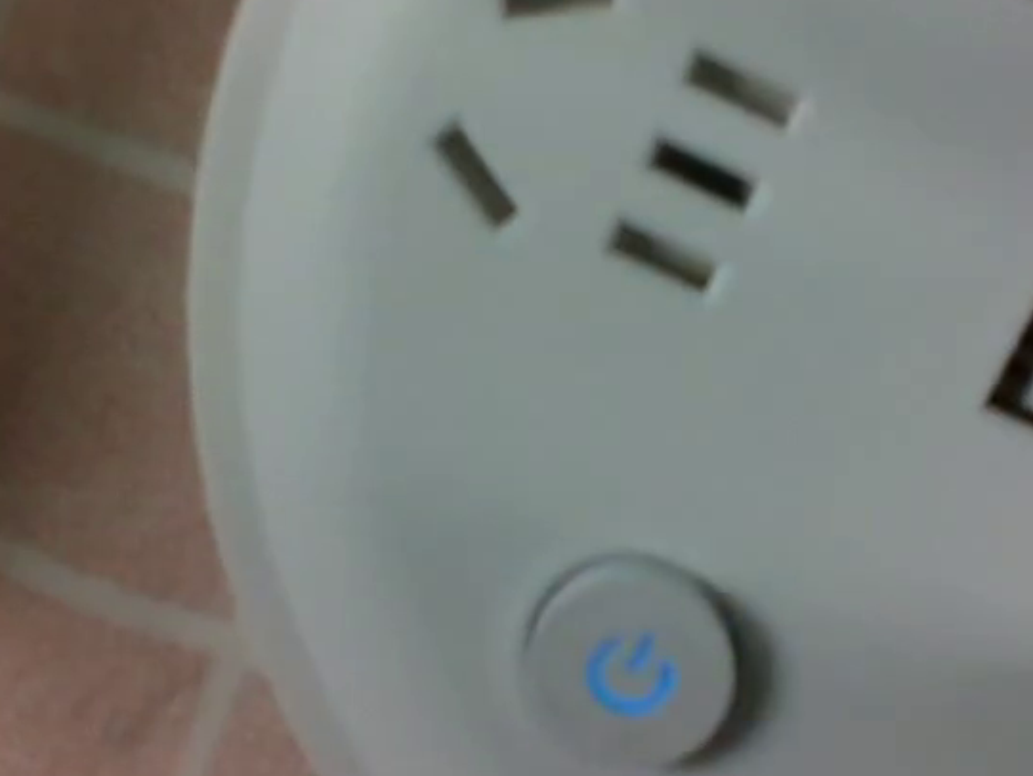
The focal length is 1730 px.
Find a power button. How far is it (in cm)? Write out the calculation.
Position in the image: (627, 656)
Edges: (524, 662), (736, 662)
Size in the image = 736 - 524 = 212 px
Actual size ≈ 1.5 cm
Distance = focal length · actual size / size in the image = 1730 · 1.5 / 212 = 12.2 cm
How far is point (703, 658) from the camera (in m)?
0.123
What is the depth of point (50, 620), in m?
0.161
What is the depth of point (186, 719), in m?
0.162
